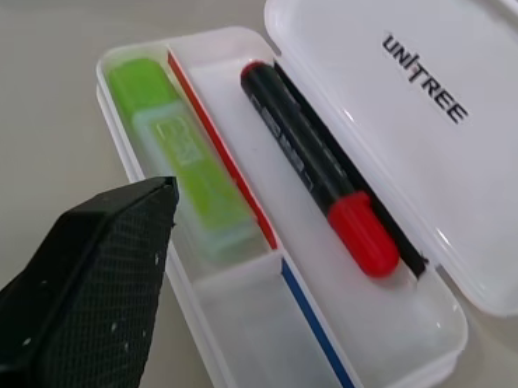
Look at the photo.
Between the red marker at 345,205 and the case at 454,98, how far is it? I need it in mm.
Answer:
59 mm.
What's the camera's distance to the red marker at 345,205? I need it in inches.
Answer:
8.6 in.
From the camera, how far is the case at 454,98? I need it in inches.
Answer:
8.2 in.
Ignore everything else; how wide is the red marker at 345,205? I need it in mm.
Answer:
17 mm.
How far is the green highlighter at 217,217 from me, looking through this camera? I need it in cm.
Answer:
20.6 cm.
